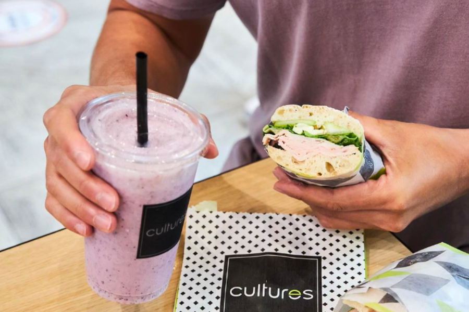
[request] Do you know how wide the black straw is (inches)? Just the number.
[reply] 0.3
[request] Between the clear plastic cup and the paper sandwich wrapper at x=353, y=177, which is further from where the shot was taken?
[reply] paper sandwich wrapper
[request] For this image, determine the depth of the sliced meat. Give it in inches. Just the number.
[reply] 27.3
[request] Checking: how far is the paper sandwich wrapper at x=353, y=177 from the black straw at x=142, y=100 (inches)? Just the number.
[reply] 8.3
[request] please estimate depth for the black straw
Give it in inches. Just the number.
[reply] 22.6
